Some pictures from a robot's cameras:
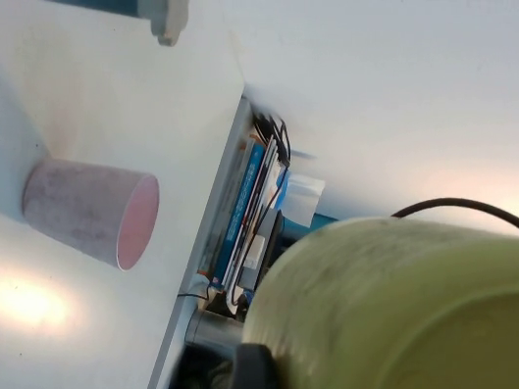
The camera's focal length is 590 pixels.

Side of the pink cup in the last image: left.
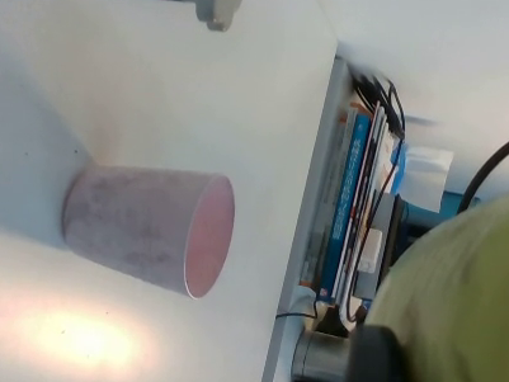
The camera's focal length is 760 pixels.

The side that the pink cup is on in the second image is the left.
